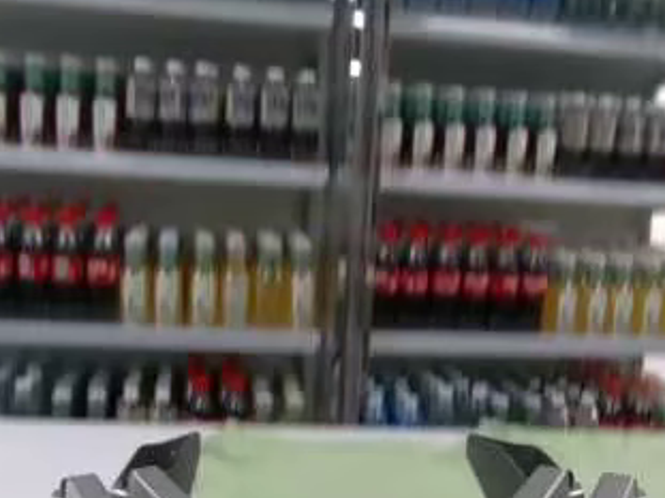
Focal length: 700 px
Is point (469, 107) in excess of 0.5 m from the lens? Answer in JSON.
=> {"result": true}
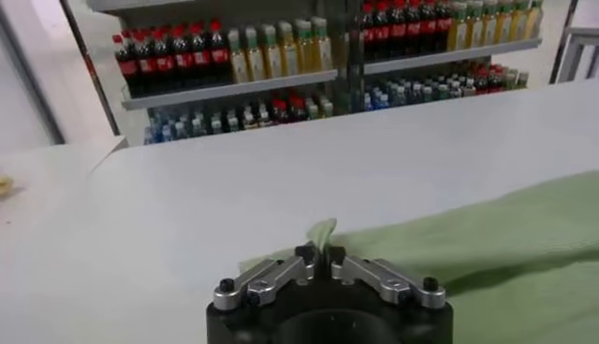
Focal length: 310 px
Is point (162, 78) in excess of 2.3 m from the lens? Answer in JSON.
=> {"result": false}
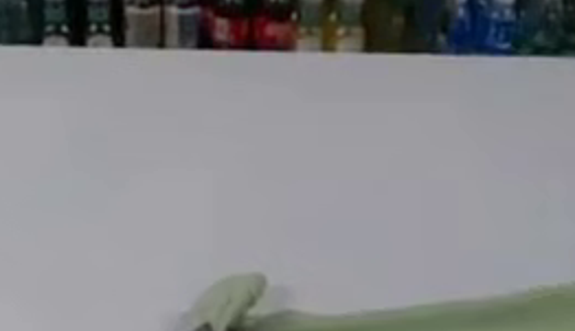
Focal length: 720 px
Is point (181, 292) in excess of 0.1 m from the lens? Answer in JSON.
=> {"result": true}
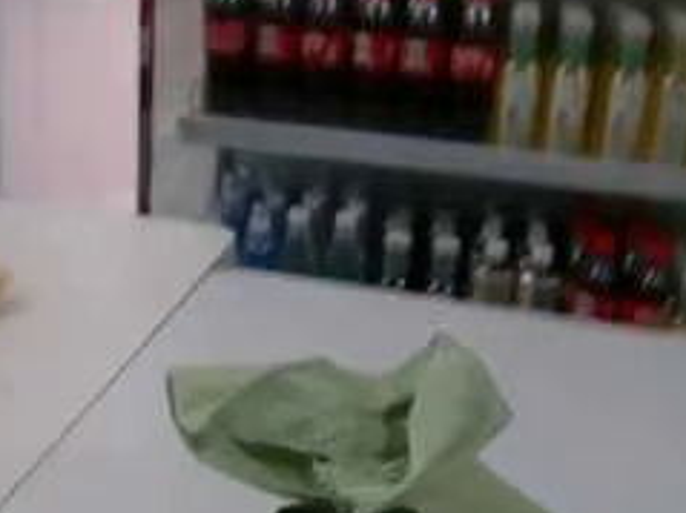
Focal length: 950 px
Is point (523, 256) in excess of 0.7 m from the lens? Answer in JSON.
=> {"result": true}
